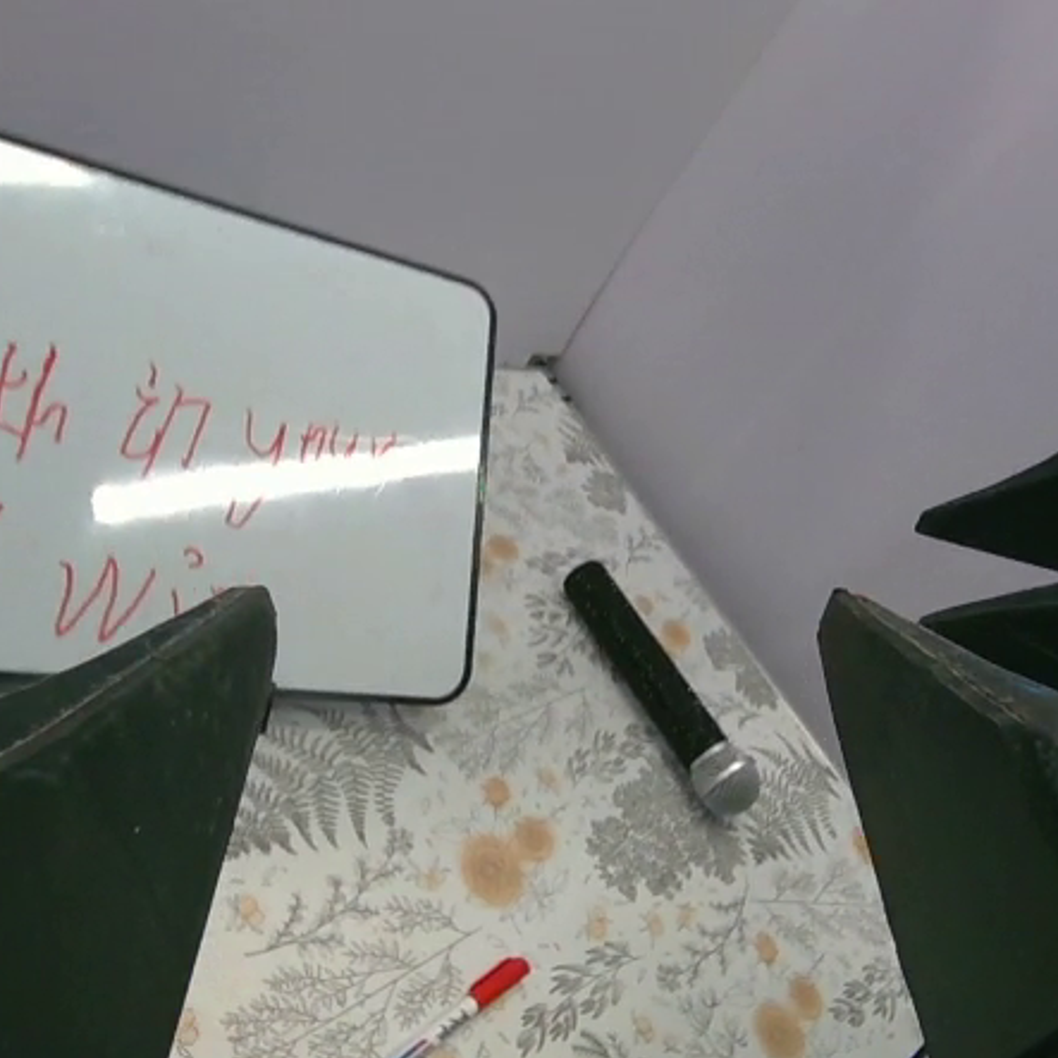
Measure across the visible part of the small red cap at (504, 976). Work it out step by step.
True size ≈ 3.6 cm
Edges: (473, 1000), (525, 961)
Apparent size = √((525 − 473)² + (1000 − 961)²) = 65 px
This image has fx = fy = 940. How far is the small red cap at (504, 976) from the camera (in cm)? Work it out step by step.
Distance from the camera = focal length × true size ÷ apparent size = 940 × 3.6 ÷ 65 = 52.1 cm
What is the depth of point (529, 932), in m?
0.56
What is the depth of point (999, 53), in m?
0.74
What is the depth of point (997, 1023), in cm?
9.1
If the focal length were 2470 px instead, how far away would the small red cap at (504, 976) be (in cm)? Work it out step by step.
Distance from the camera = focal length × true size ÷ apparent size = 2470 × 3.6 ÷ 65 = 136.8 cm
